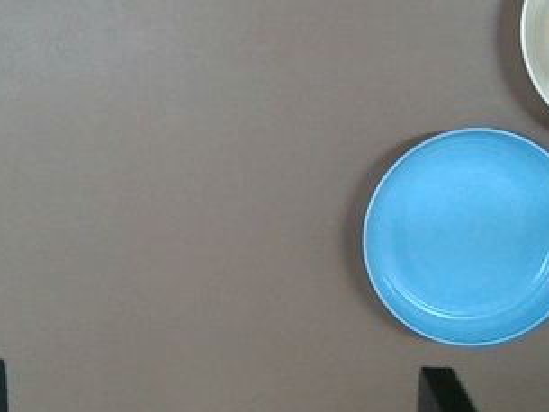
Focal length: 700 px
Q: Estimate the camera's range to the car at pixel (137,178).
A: Not found
